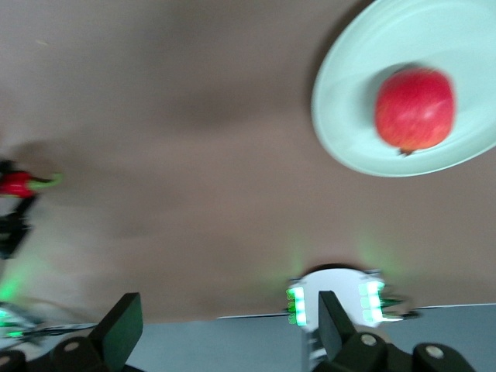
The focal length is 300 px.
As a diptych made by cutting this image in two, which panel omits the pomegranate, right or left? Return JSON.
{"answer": "left"}
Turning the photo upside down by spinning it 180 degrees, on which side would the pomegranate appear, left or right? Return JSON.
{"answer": "left"}
